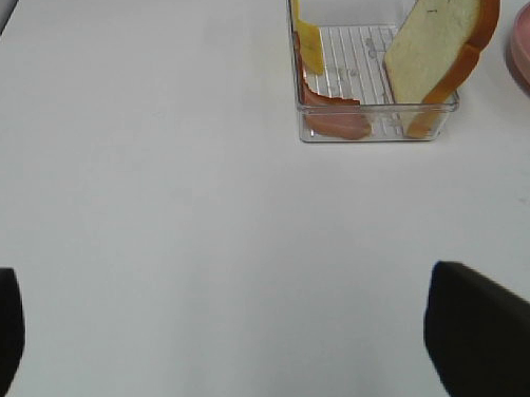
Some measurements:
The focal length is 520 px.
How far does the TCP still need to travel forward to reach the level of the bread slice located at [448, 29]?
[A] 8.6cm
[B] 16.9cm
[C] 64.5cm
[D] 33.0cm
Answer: [D]
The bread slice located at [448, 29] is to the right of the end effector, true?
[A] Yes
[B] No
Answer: [A]
